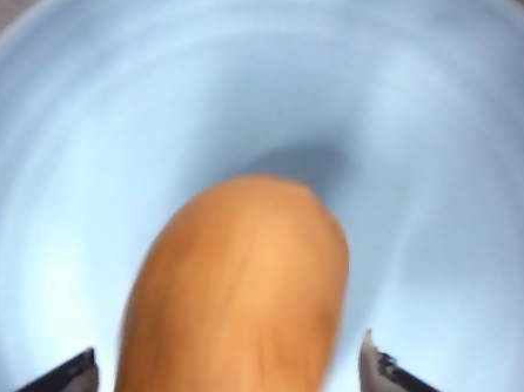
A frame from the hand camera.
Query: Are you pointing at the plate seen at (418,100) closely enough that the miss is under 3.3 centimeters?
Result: No.
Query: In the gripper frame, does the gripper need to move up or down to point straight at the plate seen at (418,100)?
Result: up
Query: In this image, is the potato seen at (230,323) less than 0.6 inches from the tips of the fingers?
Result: No.
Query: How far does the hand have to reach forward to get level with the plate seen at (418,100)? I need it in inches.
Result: 1.4
